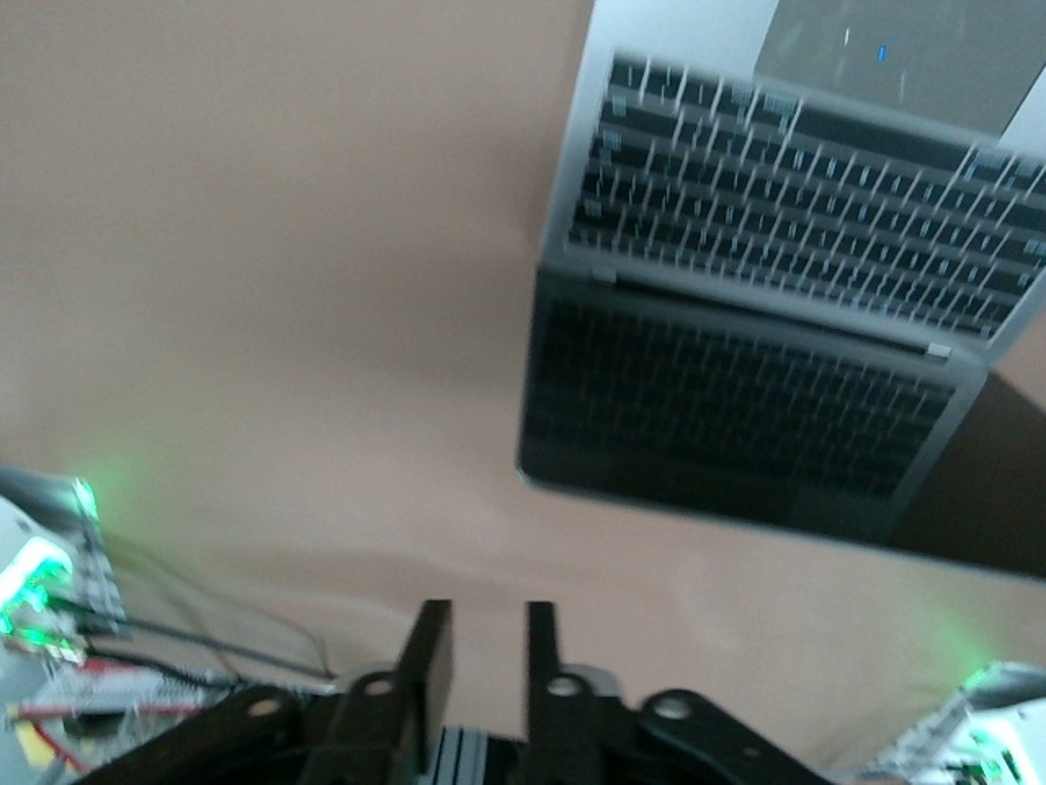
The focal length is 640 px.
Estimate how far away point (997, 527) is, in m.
0.26
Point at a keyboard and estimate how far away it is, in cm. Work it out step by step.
Pixel: (721, 179)
Endpoints: (795, 295), (837, 115)
Size in the image = √((837 - 795)² + (295 - 115)²) = 185 px
Physical size ≈ 10.1 cm
Depth = focal length · physical size / size in the image = 640 · 10.1 / 185 = 34.9 cm
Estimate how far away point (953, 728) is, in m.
0.64
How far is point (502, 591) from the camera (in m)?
0.56
